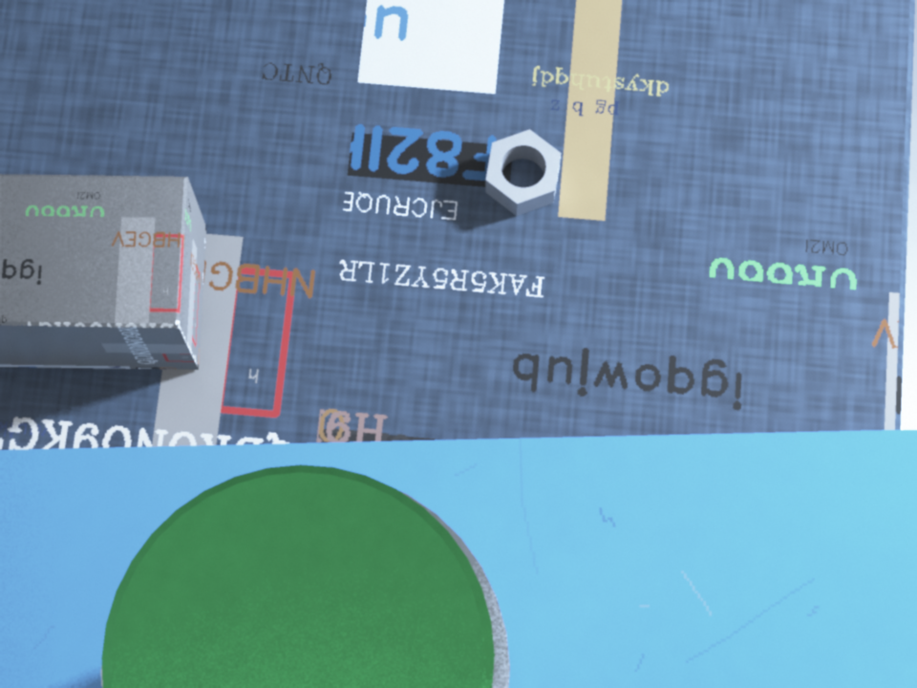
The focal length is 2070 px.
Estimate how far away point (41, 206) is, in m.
0.536
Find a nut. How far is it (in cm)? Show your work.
Location: (532, 152)
Endpoints: (515, 214), (530, 129)
Size in the image = sqrt((530 - 515)^2 + (214 - 129)^2) = 86 px
Physical size ≈ 2.4 cm
Distance = focal length * physical size / size in the image = 2070 * 2.4 / 86 = 57.8 cm
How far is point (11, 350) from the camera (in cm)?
55.0
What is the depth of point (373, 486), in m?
0.399
